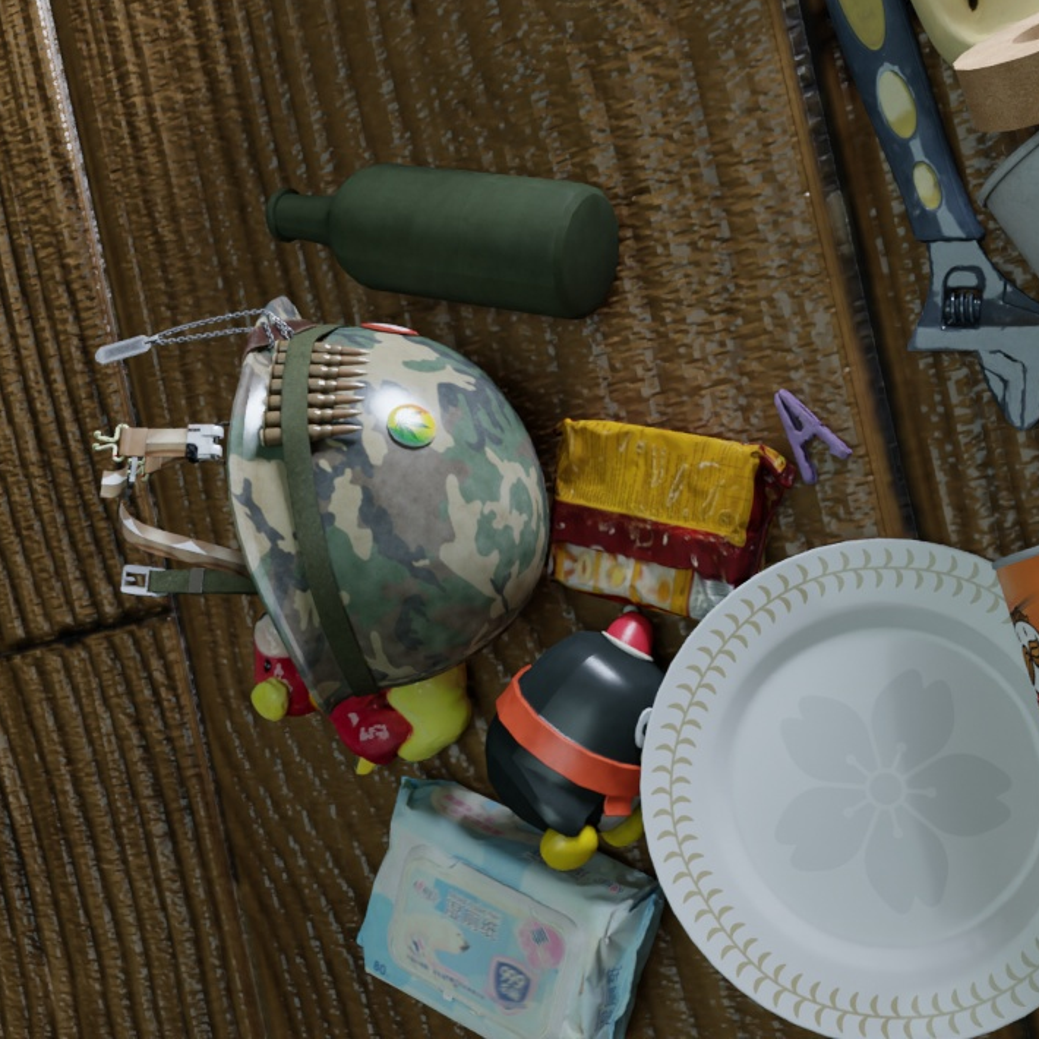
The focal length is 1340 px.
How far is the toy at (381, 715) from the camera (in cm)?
79.8
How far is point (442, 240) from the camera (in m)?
0.706
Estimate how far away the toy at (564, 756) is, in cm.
71.0
